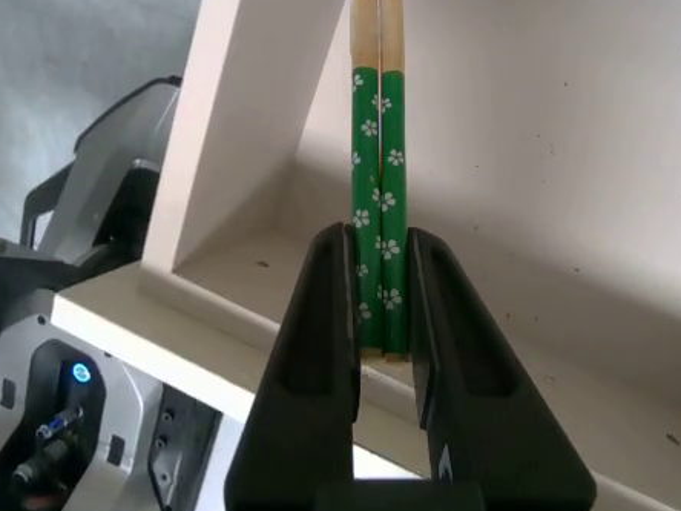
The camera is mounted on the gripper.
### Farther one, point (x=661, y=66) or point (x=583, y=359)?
Point (x=583, y=359)

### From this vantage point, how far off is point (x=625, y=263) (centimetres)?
Roughly 33.1 centimetres

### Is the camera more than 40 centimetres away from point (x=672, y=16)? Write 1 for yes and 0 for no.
0

